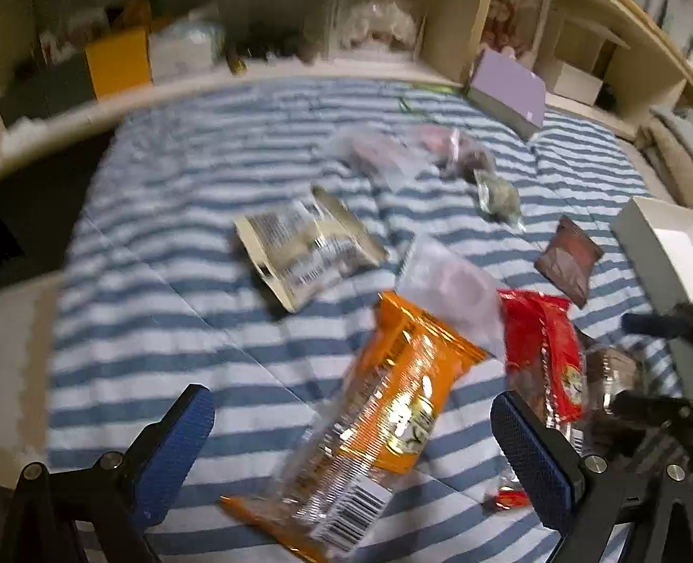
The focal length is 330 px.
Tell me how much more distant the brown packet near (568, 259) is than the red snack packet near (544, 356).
~0.065 metres

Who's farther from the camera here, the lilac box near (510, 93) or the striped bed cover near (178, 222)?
the lilac box

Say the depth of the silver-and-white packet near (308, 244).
~0.160 metres

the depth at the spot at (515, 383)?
~0.140 metres

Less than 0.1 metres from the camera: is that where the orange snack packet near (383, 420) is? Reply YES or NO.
NO

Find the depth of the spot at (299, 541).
~0.093 metres

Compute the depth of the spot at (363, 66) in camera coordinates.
~0.297 metres

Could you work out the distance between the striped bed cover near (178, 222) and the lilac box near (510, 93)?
~0.344 metres

